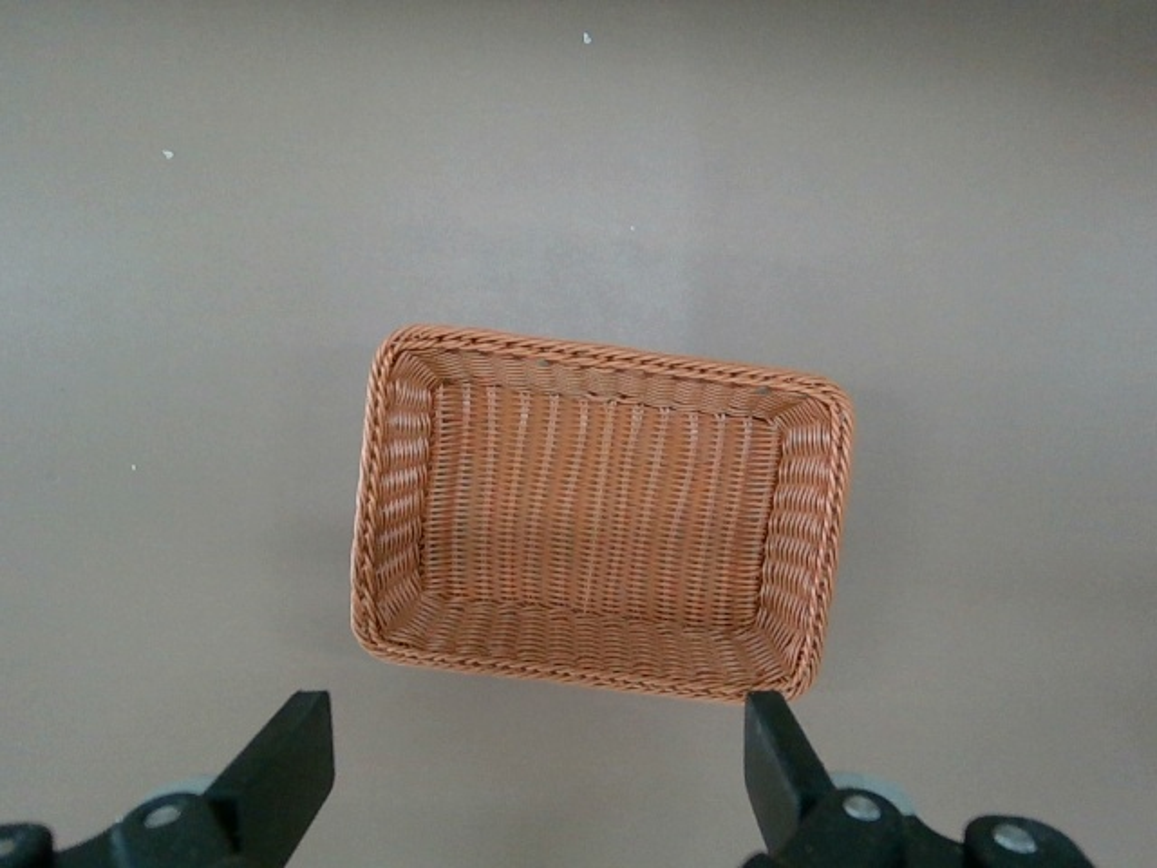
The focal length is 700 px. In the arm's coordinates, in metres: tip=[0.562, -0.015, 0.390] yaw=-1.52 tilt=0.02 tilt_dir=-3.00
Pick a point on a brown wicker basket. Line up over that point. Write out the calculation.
Brown wicker basket: at (608, 516)
Spot straight below the gripper: (570, 465)
Error right in the picture: about 0.029 m
Error up in the picture: about -0.042 m
Picture right, in the arm's axes = (cos(yaw), sin(yaw)) = (cos(-1.52), sin(-1.52)) = (0.051, -0.999)
Picture up, in the arm's axes = (-sin(yaw), cos(yaw)) = (0.999, 0.051)
Move = error right * picture right + error up * picture up = 0.029 * (0.051, -0.999) + (-0.042) * (0.999, 0.051) = (-0.040, -0.031) m
Goal = tip + move = (0.562, -0.015) + (-0.040, -0.031) = (0.522, -0.046) m
Length of the move = sqrt((-0.040)^2 + (-0.031)^2) = 0.051 m
Already lined up (within 0.02 m)? 0.051 >= 0.02, so no
